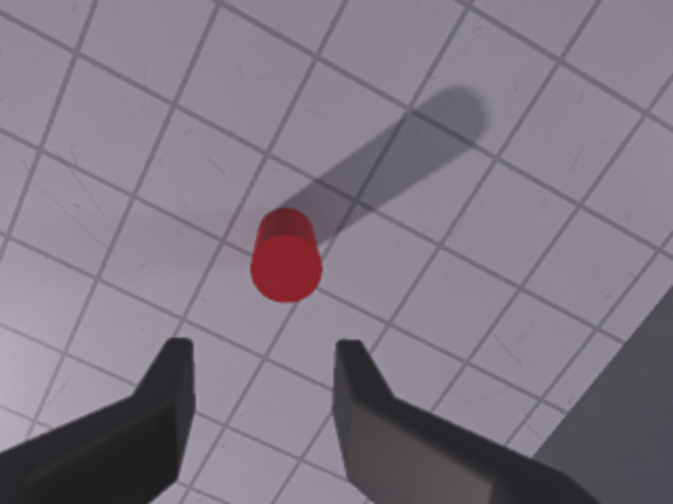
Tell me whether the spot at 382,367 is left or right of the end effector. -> right
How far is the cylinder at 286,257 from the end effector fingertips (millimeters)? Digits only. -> 77
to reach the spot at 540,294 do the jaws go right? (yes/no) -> Yes
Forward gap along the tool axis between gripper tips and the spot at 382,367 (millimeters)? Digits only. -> 127
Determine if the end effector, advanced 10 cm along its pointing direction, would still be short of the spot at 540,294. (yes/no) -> Yes
